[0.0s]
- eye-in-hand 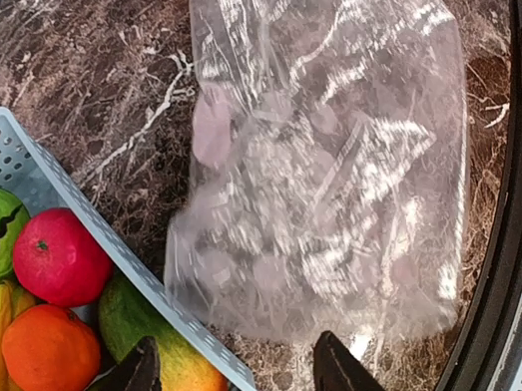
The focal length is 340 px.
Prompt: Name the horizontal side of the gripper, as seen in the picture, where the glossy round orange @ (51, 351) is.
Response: left

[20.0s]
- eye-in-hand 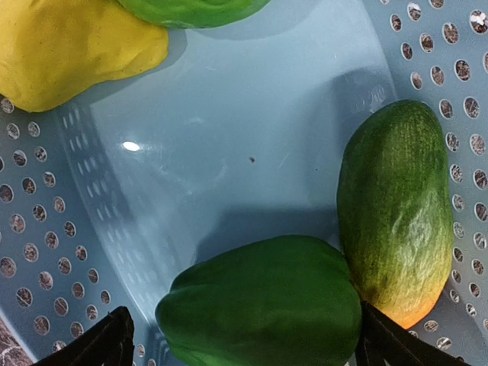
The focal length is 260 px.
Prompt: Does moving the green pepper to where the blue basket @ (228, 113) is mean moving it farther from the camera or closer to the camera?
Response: farther

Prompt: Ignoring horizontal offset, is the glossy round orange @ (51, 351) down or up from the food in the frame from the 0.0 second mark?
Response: down

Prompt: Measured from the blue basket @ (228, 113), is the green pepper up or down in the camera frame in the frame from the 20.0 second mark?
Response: down

